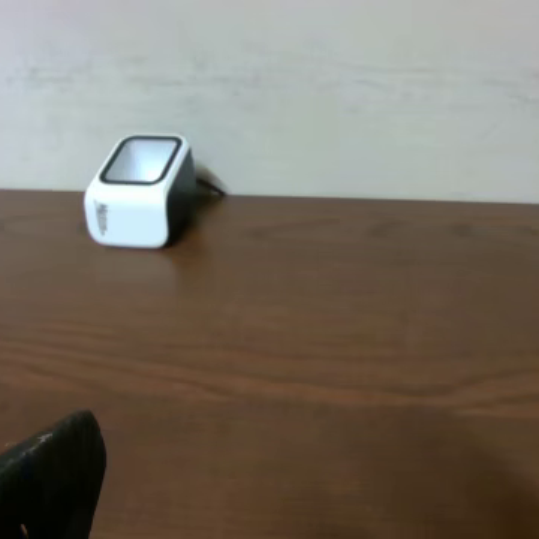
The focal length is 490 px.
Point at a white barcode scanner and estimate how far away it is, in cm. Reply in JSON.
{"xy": [141, 189], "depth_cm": 48.4}
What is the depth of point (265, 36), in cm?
53.9
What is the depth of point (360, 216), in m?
0.578
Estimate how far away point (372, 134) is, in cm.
58.4
